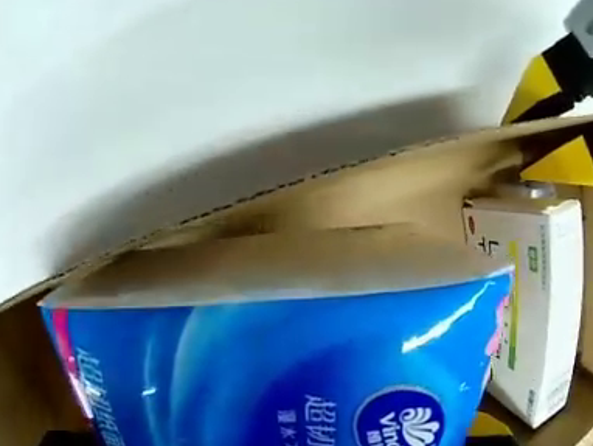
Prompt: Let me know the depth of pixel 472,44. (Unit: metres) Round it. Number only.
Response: 0.16

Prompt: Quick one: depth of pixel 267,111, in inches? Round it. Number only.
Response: 6

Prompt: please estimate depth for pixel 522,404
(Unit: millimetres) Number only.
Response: 127

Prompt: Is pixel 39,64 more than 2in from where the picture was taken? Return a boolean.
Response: True

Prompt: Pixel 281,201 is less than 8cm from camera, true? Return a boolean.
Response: False

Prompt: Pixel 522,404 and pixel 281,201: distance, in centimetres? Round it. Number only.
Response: 17

